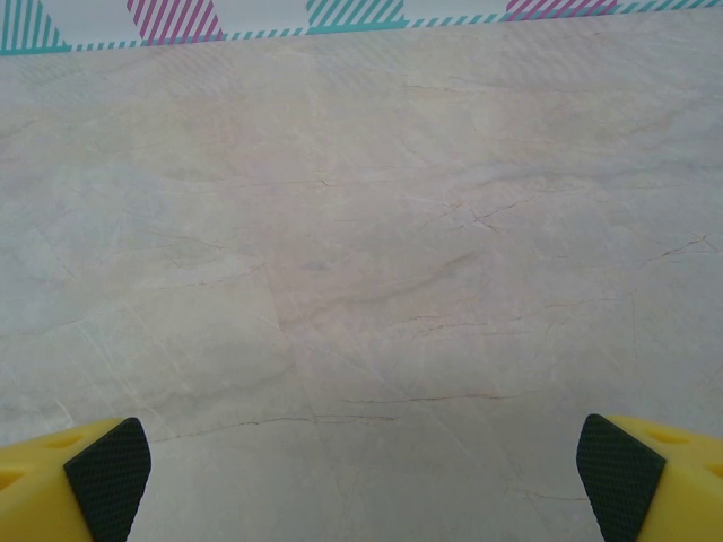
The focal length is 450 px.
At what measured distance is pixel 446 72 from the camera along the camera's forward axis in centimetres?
30.9

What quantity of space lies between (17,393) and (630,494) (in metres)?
0.226

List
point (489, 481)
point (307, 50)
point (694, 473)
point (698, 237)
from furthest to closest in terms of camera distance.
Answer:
1. point (307, 50)
2. point (698, 237)
3. point (489, 481)
4. point (694, 473)

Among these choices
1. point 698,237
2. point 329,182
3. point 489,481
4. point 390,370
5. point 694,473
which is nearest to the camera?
point 694,473

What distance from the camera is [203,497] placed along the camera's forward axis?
15.5 centimetres

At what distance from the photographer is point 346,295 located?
201 mm

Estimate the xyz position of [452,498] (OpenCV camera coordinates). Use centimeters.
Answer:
(3.2, 7.4, 14.4)

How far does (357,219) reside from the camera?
23.0cm

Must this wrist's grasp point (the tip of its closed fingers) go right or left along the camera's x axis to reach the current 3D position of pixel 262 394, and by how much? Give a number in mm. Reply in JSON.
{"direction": "left", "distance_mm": 39}

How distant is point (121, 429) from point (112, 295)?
15.5 centimetres

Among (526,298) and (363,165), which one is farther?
(363,165)

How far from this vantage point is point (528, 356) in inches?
6.76

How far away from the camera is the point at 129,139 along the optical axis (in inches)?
12.05

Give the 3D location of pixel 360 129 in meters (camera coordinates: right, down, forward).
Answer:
(0.003, -0.090, 0.279)

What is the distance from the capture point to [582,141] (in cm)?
24.6

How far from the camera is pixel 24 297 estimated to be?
0.740ft

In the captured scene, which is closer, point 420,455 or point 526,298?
point 420,455

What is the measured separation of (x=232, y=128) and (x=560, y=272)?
0.225 meters

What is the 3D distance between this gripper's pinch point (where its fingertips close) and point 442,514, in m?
0.070

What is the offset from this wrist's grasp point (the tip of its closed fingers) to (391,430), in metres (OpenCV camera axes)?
(0.011, 0.022, 0.068)

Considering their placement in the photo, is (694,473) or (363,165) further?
(363,165)

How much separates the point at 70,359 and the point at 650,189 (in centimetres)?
28.6

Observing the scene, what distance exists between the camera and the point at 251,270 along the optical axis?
0.713 ft

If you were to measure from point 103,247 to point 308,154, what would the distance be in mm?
127

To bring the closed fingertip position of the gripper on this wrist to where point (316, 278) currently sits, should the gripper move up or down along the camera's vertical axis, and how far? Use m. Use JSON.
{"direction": "up", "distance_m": 0.032}

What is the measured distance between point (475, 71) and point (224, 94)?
0.182 meters

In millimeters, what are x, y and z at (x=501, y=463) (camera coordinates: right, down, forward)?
(49, 65, 149)
